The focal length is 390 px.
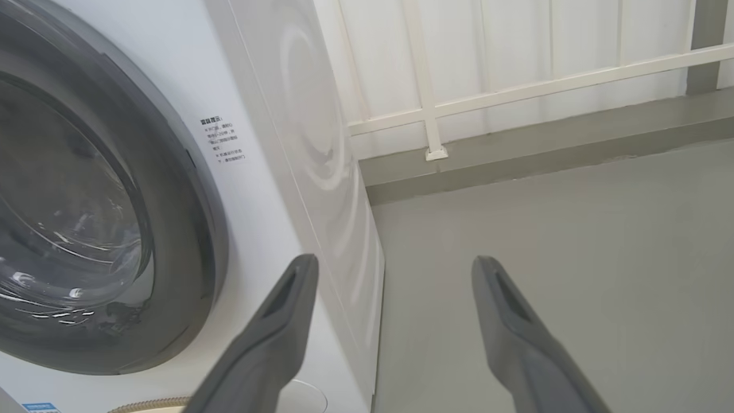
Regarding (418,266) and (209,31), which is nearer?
(209,31)

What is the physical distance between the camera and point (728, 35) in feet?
3.236

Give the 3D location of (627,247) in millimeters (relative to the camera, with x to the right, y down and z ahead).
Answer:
(497, 80, 722)

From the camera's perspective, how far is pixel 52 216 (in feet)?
1.542

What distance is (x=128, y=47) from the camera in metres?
0.340

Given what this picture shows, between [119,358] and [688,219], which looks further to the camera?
[688,219]

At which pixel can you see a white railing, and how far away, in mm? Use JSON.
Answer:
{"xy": [592, 75], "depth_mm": 1013}

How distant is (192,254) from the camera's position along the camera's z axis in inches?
15.50

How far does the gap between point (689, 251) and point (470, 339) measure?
432 mm

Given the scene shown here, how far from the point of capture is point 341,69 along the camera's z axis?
1.002 m

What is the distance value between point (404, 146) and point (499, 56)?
0.356 metres

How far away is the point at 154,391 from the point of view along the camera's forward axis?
57.0cm

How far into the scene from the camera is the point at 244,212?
0.408 meters

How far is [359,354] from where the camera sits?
0.551 m

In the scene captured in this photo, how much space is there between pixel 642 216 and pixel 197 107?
0.852m

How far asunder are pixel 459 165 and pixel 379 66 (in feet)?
1.136

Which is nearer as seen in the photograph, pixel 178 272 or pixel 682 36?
pixel 178 272

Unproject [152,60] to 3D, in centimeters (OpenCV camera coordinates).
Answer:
(-19.0, -12.9, 34.3)
